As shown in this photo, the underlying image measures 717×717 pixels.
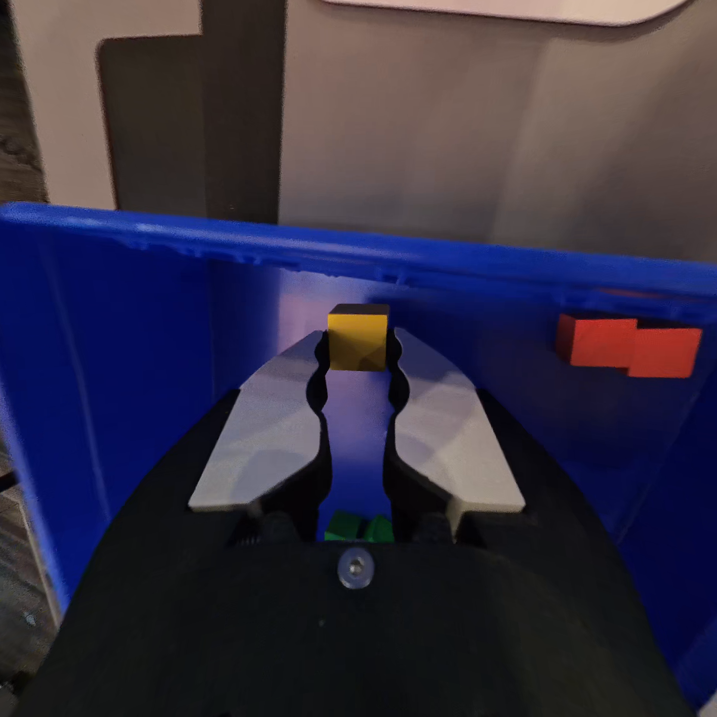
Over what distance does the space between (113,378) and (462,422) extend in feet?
0.55

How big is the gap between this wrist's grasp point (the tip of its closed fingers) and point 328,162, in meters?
0.09

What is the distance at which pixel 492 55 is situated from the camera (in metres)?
0.12

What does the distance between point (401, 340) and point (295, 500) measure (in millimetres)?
68

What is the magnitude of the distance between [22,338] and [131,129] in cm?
14.3

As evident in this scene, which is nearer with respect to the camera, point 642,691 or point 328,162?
point 642,691

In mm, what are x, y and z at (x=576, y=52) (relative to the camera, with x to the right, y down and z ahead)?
(83, -117, 115)

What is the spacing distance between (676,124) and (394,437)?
15.9cm

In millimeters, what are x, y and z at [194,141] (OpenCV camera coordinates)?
(-93, -123, 170)

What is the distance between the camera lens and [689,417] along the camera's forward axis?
0.14 m

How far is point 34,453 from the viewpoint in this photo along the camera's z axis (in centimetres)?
12.9

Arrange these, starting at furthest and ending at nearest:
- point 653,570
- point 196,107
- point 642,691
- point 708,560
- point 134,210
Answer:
point 134,210, point 196,107, point 653,570, point 708,560, point 642,691

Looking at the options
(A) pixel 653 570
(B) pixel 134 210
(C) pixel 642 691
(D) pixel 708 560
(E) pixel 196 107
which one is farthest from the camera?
(B) pixel 134 210

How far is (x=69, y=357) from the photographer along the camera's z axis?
133mm

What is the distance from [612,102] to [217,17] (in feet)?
0.60

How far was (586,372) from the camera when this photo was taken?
145 millimetres

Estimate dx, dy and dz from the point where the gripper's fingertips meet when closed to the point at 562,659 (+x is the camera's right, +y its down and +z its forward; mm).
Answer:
(27, 51, -103)

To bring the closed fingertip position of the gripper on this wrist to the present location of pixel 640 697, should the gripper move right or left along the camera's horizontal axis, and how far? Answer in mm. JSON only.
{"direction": "right", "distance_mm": 37}

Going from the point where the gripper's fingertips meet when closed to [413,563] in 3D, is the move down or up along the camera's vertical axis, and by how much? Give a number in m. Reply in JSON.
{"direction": "down", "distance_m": 0.044}

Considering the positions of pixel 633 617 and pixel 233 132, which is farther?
pixel 233 132

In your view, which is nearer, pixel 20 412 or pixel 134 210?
pixel 20 412

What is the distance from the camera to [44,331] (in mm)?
123

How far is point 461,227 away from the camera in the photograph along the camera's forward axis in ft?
0.47

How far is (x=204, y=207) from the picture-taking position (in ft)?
0.59

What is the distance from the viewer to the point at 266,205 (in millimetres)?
169

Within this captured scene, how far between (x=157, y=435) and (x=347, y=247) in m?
0.18

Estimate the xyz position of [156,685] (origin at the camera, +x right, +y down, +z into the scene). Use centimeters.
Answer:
(-2.5, 4.1, 3.8)
